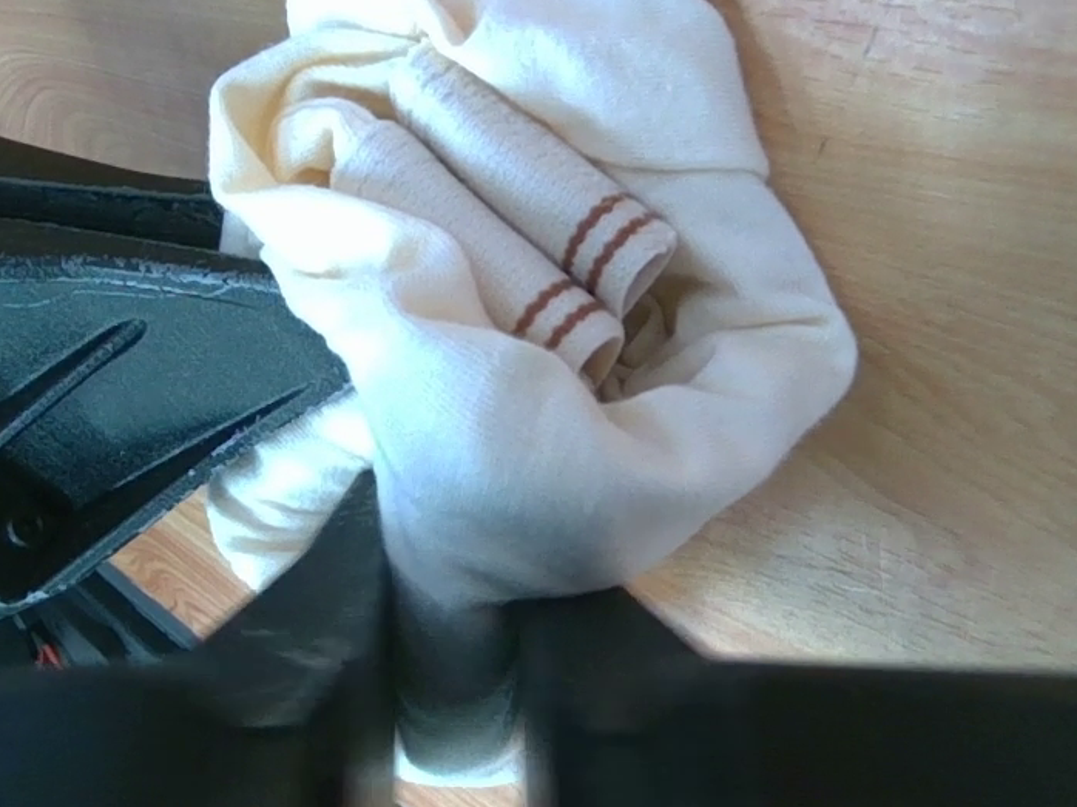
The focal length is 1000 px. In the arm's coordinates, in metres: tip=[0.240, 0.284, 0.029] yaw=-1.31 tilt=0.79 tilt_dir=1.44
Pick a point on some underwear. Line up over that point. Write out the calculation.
Underwear: pixel (545, 276)
Spot straight below the gripper: (548, 447)
Error right in the picture ≈ 0.019 m
Error up in the picture ≈ 0.048 m
Picture right, in the arm's axes = (cos(yaw), sin(yaw)) = (cos(-1.31), sin(-1.31)) = (0.258, -0.966)
Picture up, in the arm's axes = (-sin(yaw), cos(yaw)) = (0.966, 0.258)
Move = error right × picture right + error up × picture up = 0.019 × (0.258, -0.966) + 0.048 × (0.966, 0.258) = (0.051, -0.006) m
Target = tip + move = (0.240, 0.284) + (0.051, -0.006) = (0.291, 0.278) m
Distance to move = √(0.051² + (-0.006)²) = 0.051 m
Already lined up (within 0.02 m)? 0.051 ≥ 0.02, so no
